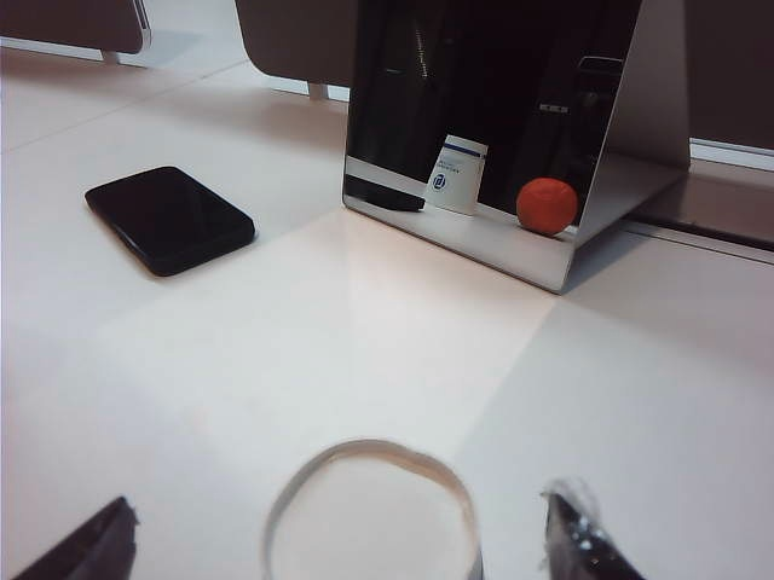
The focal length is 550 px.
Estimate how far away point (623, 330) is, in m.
0.313
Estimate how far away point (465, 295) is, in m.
0.345
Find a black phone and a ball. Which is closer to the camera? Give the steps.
Black phone: at (175, 224), depth: about 41.3 cm
Ball: at (547, 202), depth: about 33.3 cm
Comparison: 33.3 < 41.3
Closer to the camera: ball
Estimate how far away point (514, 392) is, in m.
0.279
